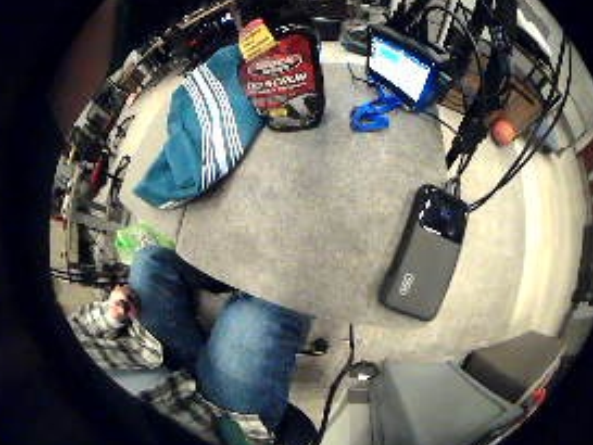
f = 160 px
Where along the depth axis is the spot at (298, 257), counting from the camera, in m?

0.209 meters

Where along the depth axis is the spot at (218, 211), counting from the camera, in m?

0.245 meters

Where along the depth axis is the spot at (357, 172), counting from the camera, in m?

0.203 meters

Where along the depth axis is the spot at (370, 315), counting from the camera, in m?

0.180 meters

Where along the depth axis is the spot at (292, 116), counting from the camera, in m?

0.205 meters

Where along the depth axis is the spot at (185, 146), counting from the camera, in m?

0.213 meters

